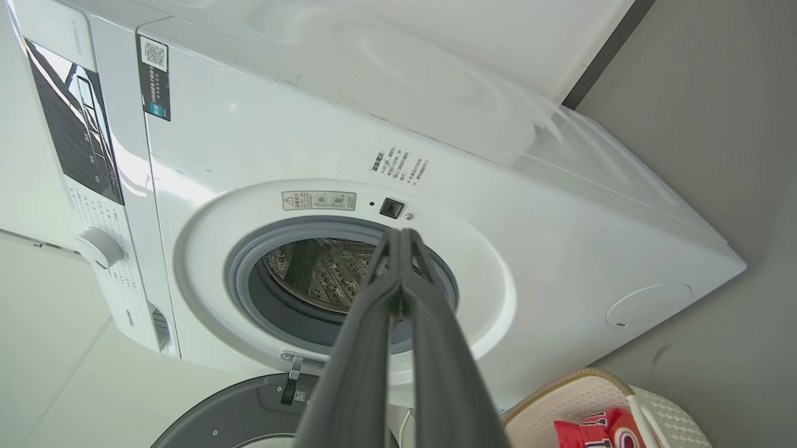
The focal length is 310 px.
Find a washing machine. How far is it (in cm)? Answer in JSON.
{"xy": [272, 131], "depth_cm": 27.1}
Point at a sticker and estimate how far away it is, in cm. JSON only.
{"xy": [297, 200], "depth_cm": 34.4}
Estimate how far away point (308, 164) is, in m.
0.290
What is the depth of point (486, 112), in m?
0.418
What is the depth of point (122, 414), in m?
0.940
